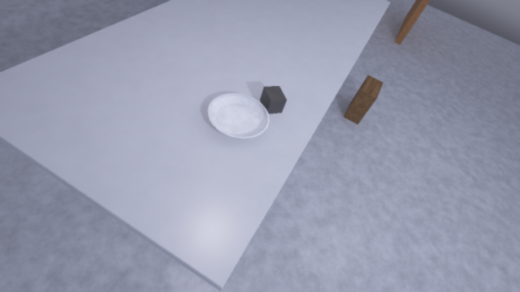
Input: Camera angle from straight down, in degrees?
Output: 41°
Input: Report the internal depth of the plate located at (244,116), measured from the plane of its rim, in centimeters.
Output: 1.9 cm
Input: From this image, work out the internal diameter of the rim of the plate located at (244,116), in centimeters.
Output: 17.0 cm
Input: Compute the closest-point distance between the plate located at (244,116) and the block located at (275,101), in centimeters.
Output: 0.8 cm
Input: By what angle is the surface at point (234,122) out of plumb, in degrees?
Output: 90°
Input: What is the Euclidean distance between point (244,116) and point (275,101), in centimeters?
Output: 10.4 cm
